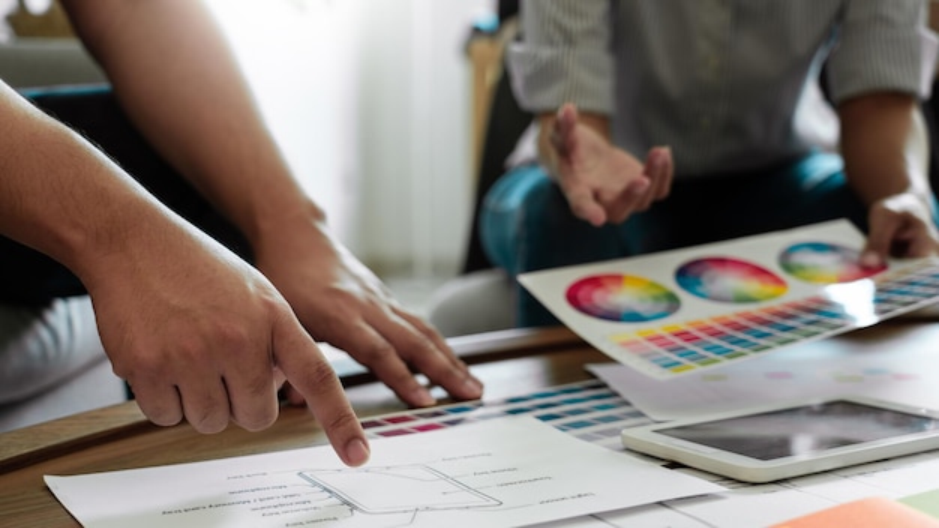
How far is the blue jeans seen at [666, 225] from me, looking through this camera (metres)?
1.670 m
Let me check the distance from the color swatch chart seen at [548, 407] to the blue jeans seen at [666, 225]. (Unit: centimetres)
66.9 cm
